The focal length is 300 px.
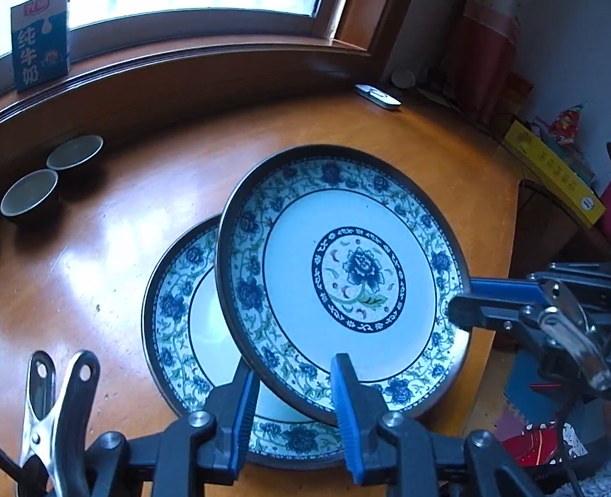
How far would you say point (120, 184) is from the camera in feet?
0.76

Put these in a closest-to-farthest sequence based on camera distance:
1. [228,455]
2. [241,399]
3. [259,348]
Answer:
[228,455] → [241,399] → [259,348]

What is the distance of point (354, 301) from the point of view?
14.8 centimetres

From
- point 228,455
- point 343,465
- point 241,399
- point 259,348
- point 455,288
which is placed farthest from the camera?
point 455,288

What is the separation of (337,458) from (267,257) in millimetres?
108

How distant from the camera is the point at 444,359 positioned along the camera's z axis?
141mm

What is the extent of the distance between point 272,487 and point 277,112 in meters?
0.42

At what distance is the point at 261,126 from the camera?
0.35m

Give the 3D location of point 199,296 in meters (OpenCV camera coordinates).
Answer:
(-0.062, 0.027, 0.166)

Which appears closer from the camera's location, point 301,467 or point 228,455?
point 228,455

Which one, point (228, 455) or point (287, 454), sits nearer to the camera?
point (228, 455)

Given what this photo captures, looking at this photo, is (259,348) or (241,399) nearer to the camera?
(241,399)

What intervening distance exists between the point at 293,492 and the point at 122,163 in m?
0.31

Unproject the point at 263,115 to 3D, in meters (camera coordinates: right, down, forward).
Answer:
(-0.056, -0.183, 0.378)

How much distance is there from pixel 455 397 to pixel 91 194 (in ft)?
1.13

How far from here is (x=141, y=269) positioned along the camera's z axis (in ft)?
0.60

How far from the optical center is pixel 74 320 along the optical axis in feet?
0.48

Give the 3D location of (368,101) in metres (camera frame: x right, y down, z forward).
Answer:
(0.130, -0.303, 0.553)

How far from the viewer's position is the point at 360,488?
0.420 feet

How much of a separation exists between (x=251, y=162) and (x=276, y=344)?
0.22 metres

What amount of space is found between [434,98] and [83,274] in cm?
99.6

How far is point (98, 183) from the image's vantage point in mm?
227

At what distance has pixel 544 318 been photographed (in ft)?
0.30
